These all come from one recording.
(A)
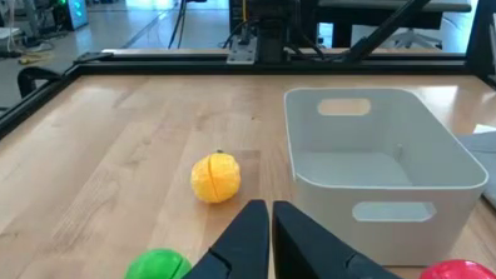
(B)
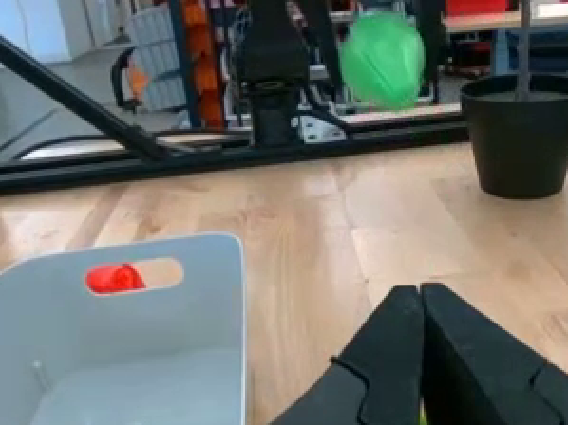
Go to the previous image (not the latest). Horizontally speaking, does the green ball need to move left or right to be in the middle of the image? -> right
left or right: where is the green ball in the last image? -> right
